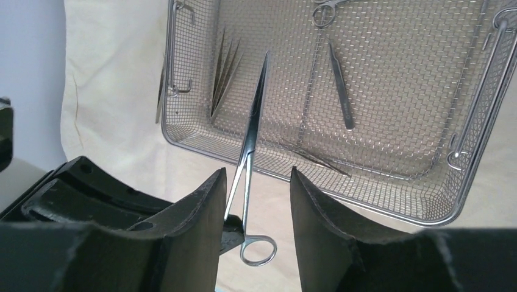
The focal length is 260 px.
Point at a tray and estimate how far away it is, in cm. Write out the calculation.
Pixel: (366, 198)
Edge pixels: (162, 113), (497, 113)
Apparent size = 497 - 162 = 335 px
Physical size: about 35.2 cm
Distance = focal length * physical size / apparent size = 260 * 35.2 / 335 = 27.3 cm
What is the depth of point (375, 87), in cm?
29.3
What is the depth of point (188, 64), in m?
0.363
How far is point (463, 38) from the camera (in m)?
0.252
